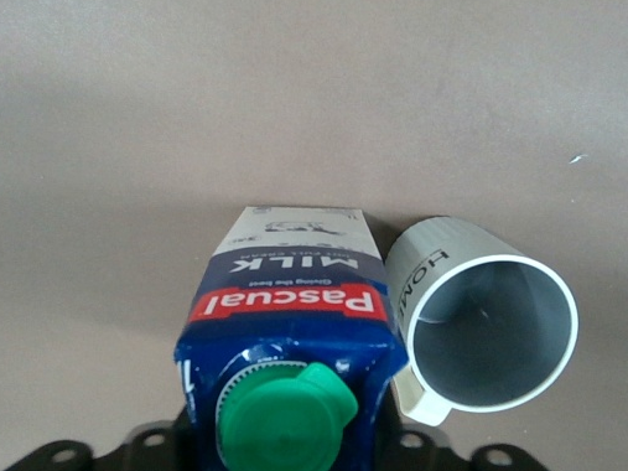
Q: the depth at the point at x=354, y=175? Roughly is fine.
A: 29 centimeters
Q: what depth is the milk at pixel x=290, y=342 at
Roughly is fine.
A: 12 centimeters
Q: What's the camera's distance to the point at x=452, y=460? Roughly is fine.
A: 11 centimeters
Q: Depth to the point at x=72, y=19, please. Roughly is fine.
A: 27 centimeters
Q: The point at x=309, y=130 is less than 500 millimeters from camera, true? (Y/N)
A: Y
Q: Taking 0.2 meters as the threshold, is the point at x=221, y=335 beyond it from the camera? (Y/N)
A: N
